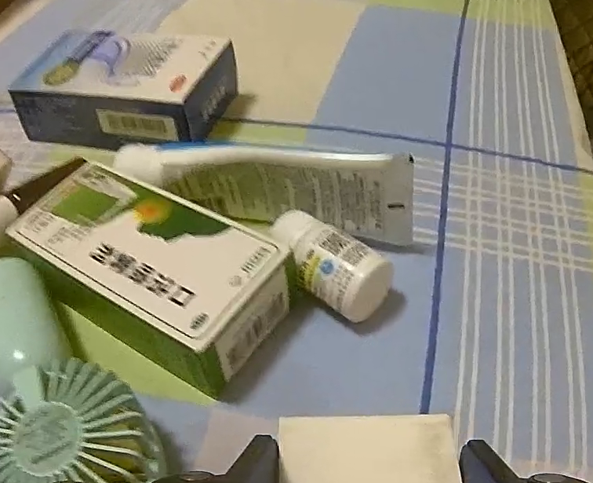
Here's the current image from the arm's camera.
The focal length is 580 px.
Tell me the distance from the viewpoint to the mint hand fan near <50, 404>. Tell me briefly.

I'd say 172mm.

ok so the green carton near <152, 271> and pixel <188, 148>, which one is further away from the camera in this shot
Tell me briefly.

Farther: pixel <188, 148>

Say the depth of the white bottle near <340, 263>. Tell me briefly.

It's roughly 220mm from the lens.

How far would I have to move to get from the mint hand fan near <50, 404> to pixel <449, 353> in a straight line? Tell me briefly.

The distance is about 148mm.

Please tell me the depth of the toothpaste tube near <293, 184> as seen from the camera. Tell me briefly.

Around 248mm.

What is the direct line distance between the white bottle near <340, 263> and pixel <303, 98>? Tell me briefly.

My estimate is 158mm.

Which one is deeper in the image, pixel <492, 20> or pixel <89, 431>? Tell me briefly.

Pixel <492, 20> is farther.

